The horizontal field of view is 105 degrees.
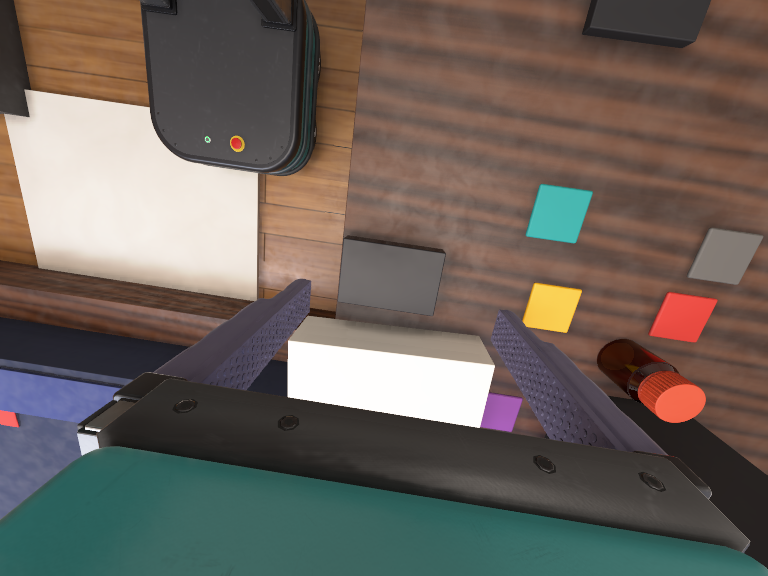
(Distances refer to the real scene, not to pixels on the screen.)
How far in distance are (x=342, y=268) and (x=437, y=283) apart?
17.1 centimetres

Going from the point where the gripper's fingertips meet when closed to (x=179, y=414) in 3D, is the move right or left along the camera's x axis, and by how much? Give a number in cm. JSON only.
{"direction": "left", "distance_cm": 5.8}

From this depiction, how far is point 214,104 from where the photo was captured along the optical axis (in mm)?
926

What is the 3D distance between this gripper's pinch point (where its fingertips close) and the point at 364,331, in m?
0.366

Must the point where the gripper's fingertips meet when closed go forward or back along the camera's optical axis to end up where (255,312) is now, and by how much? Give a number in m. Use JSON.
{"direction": "back", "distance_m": 0.064}

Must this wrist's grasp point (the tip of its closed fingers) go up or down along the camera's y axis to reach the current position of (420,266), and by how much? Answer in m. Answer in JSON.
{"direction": "up", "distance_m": 0.053}

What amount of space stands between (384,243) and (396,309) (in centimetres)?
12.3

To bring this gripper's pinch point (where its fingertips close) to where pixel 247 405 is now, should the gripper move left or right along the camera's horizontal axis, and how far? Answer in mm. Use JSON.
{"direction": "left", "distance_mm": 45}

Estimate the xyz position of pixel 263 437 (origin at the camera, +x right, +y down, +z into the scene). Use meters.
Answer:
(-0.026, 0.032, 0.063)

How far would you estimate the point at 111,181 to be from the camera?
126.2 centimetres

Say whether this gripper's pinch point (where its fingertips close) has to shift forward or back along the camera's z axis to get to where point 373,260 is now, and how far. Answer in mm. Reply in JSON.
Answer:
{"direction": "forward", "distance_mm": 316}

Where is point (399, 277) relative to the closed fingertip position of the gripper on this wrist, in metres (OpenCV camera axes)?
(0.015, -0.034, 0.323)

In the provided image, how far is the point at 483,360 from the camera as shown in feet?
1.656

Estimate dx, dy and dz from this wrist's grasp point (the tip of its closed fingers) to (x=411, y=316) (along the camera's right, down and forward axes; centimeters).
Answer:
(4.2, 4.1, 38.7)

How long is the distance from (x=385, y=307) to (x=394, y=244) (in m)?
0.116

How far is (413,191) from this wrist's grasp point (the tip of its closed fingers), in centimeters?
36.8

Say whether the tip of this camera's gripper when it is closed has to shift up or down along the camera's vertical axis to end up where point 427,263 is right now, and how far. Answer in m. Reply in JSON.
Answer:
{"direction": "up", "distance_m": 0.058}

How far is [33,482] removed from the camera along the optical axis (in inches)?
46.67

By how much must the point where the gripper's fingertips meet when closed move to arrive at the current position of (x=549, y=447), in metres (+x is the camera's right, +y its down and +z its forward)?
(0.027, 0.023, -0.135)

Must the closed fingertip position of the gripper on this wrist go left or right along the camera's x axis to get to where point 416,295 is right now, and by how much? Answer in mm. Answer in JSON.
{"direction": "right", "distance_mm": 46}
